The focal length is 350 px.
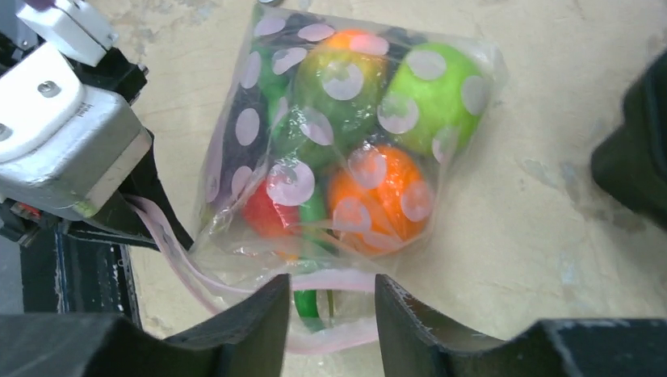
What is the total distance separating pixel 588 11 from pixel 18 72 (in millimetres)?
378

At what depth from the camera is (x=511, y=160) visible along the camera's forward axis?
277mm

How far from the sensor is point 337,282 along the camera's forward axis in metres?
0.209

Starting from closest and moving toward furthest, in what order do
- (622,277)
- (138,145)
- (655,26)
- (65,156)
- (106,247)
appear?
1. (65,156)
2. (138,145)
3. (622,277)
4. (655,26)
5. (106,247)

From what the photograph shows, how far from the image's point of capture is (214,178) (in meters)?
0.264

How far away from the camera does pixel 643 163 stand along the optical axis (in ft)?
0.553

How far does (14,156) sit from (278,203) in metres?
0.130

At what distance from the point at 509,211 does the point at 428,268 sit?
0.250ft

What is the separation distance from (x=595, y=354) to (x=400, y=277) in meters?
0.253

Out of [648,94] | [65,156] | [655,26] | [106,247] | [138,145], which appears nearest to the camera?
[65,156]

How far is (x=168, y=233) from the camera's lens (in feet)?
0.717

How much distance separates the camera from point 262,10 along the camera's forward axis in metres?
0.273

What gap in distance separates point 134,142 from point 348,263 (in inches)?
5.67

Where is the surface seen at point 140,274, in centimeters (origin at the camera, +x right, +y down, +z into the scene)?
(-18.7, 8.4, 33.9)

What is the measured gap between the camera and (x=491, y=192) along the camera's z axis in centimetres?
27.5

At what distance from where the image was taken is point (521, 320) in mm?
250

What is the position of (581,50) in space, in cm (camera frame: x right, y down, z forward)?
(20.3, -11.3, 28.3)

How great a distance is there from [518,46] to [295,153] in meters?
0.225

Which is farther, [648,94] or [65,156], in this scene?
[648,94]

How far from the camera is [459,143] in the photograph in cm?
23.1

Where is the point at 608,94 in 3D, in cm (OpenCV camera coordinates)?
(21.5, -7.4, 27.0)

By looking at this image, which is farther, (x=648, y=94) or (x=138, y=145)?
(x=648, y=94)

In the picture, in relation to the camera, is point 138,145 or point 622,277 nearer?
point 138,145
